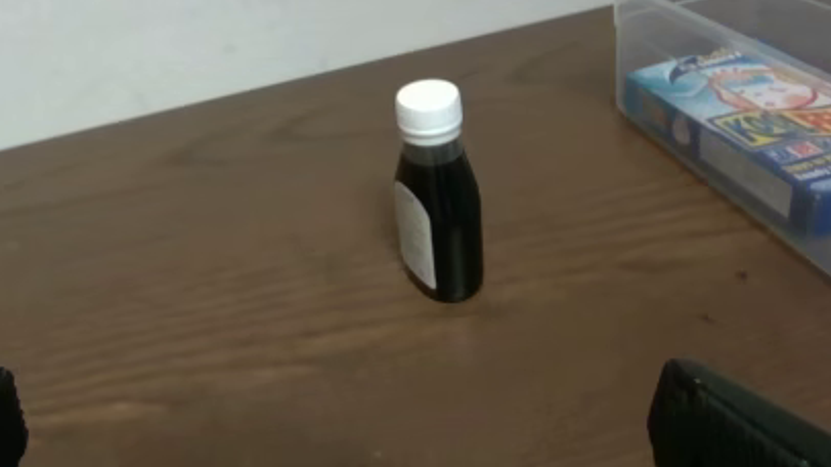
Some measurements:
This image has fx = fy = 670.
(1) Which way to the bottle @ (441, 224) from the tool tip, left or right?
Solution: right
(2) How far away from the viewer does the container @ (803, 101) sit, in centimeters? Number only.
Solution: 32.7
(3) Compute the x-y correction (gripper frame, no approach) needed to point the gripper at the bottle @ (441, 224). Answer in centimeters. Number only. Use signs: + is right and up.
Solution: (5.8, -9.4)
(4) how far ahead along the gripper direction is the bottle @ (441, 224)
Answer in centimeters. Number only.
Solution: 20.2
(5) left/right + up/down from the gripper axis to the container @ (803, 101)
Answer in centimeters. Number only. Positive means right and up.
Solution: (24.0, -4.4)
